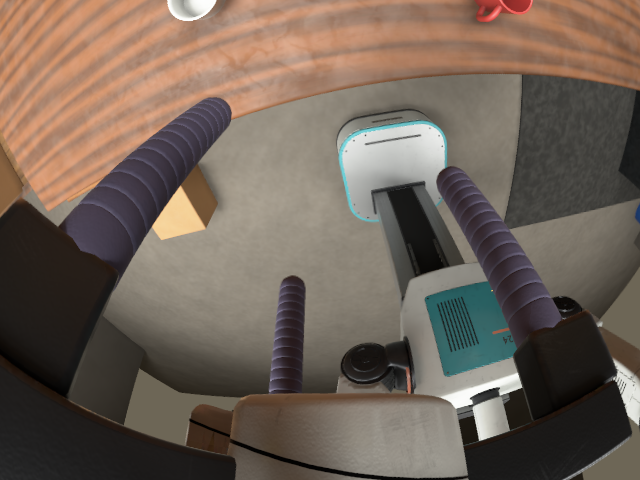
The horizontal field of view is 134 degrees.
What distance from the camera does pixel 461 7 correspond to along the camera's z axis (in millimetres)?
303

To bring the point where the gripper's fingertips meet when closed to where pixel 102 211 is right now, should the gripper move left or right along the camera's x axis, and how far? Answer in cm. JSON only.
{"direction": "left", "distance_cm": 4.1}

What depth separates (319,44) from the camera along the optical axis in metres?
0.37

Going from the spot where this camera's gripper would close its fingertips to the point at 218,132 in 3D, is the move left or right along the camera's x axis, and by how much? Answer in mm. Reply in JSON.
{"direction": "left", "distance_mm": 38}

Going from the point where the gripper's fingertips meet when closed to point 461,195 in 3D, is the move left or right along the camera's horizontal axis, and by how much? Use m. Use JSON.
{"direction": "right", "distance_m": 0.058}

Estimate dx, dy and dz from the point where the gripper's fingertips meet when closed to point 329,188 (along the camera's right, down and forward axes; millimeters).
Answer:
(53, -271, 1402)

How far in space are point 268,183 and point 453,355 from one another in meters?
1.31

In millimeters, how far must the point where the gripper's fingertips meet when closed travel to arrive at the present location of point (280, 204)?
1505

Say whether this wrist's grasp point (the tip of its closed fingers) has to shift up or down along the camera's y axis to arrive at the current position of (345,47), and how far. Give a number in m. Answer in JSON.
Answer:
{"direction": "up", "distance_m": 0.296}

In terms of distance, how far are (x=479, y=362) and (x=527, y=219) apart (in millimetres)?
1803

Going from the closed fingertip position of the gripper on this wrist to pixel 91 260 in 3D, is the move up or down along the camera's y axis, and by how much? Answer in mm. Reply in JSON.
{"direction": "down", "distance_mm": 25}

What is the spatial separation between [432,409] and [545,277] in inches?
125.27

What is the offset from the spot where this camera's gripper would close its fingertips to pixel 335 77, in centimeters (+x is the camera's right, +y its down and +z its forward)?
(2.6, -25.6, 27.2)

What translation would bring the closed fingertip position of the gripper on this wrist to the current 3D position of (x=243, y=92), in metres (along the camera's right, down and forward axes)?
(-0.137, -0.240, 0.286)

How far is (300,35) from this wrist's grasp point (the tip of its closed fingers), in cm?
38.4

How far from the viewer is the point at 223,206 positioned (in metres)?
1.62

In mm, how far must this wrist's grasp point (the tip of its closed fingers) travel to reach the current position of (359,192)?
1150

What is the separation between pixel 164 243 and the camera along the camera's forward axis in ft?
5.99

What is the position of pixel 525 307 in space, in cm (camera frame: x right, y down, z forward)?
(5.9, 1.9, 6.2)

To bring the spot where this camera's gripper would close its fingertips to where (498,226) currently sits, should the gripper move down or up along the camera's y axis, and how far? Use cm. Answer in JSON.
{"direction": "down", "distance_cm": 1.7}
